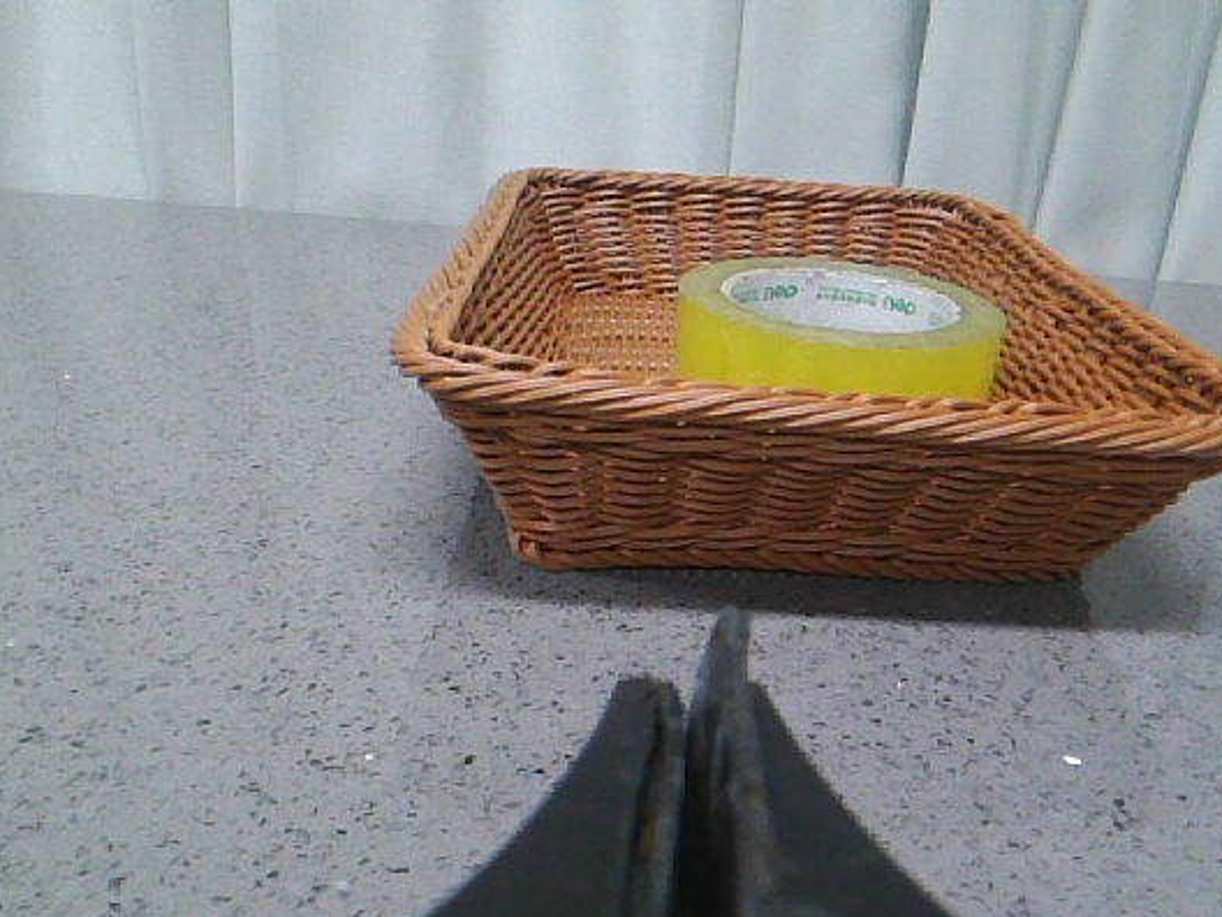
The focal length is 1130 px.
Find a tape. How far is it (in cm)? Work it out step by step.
Location: (762, 323)
Edges: (679, 313), (1002, 337)
Size in pixels = √((1002 − 679)² + (337 − 313)²) = 324 px
Real size ≈ 10.3 cm
Distance = focal length × real size ÷ size in pixels = 1130 × 10.3 ÷ 324 = 35.9 cm
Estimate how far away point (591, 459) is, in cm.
29.4
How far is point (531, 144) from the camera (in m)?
0.738
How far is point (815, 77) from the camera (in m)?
0.720
